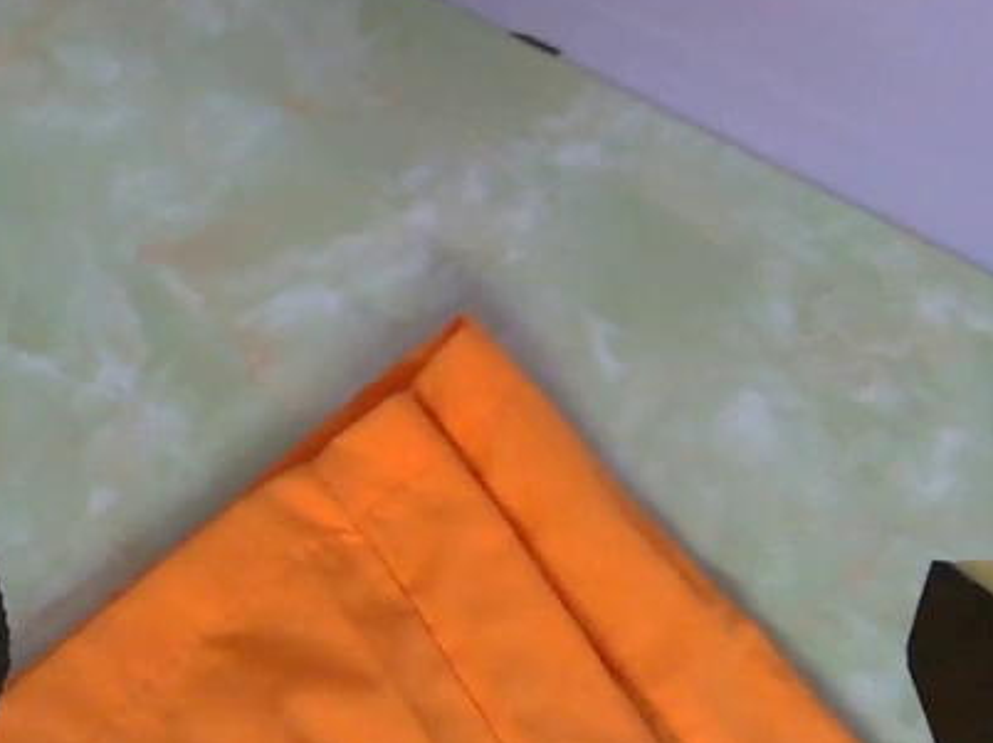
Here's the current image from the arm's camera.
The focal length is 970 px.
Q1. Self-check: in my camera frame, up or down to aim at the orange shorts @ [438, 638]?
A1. Down

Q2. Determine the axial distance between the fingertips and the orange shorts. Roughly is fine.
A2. 9 cm

